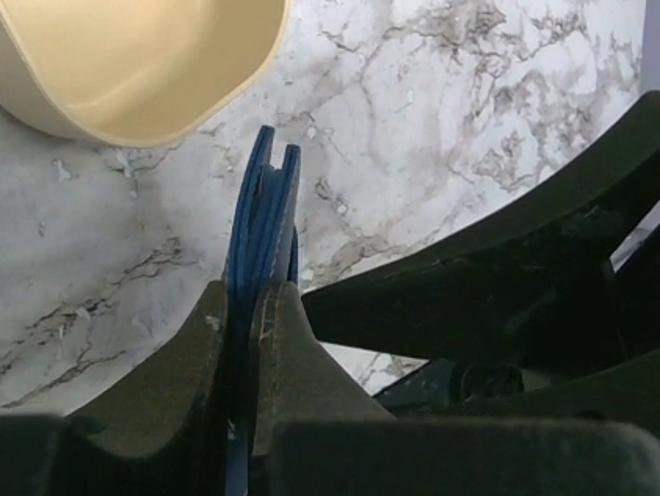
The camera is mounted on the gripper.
<question>Is the surface at [361, 245] or is the surface at [145, 423] the farther one from the camera?</question>
<answer>the surface at [361, 245]</answer>
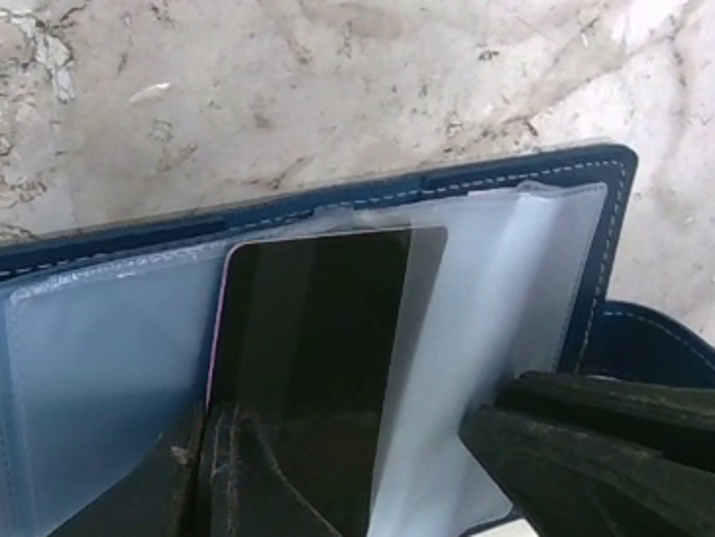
<question>Is the surface at [0, 205] or is the surface at [307, 419] the farther one from the camera?</question>
<answer>the surface at [307, 419]</answer>
